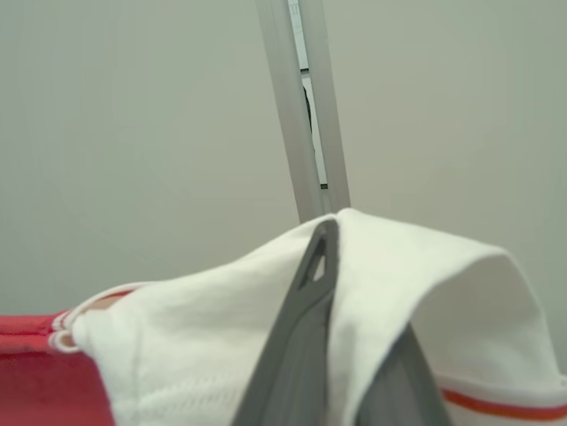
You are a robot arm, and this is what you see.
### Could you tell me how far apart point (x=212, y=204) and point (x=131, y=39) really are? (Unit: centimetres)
27.0 centimetres

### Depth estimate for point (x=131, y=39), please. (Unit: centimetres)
57.4 centimetres

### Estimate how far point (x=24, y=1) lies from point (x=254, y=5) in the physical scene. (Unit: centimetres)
38.5 centimetres

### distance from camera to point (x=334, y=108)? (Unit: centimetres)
51.5 centimetres

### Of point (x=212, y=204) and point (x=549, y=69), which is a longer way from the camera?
point (x=212, y=204)

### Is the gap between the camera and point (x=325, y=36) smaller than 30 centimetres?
nope

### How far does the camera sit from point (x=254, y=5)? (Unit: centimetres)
49.9 centimetres

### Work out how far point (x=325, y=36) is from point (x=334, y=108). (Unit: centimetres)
9.2 centimetres

